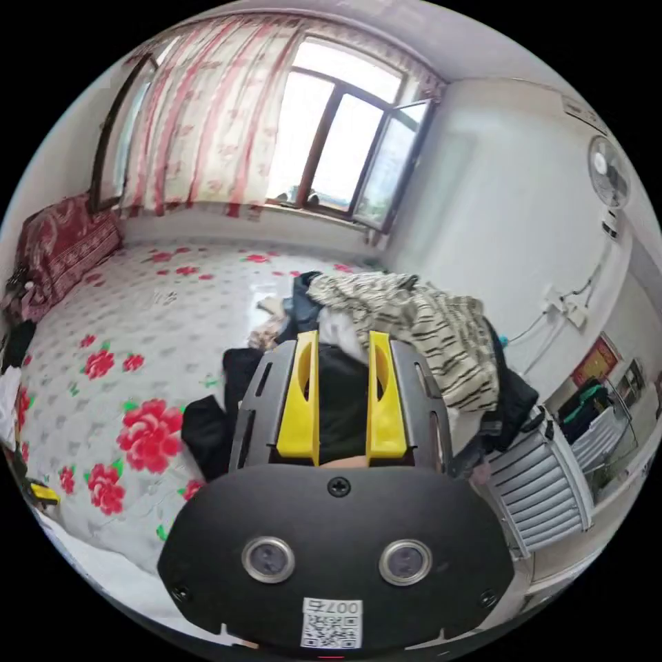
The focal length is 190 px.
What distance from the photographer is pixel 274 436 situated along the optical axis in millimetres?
63

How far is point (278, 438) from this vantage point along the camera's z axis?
64mm

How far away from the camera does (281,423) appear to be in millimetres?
68

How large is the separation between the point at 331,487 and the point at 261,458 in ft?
0.09

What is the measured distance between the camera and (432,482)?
4.2 cm

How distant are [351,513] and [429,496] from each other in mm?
22

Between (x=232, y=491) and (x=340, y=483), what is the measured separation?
32mm

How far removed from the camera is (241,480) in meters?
0.04

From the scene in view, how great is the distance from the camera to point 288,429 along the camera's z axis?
0.07 metres

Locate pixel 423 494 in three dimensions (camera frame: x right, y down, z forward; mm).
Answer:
(25, 43, 40)

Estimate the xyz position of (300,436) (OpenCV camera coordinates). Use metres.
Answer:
(-0.011, 0.035, 0.064)

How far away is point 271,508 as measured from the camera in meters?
0.04

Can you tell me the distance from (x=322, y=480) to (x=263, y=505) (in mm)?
18

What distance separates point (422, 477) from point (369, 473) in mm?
16

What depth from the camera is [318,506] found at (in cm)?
4.0

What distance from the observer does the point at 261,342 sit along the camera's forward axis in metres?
0.71

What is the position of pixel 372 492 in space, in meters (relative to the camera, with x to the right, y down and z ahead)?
(0.011, 0.041, 0.042)
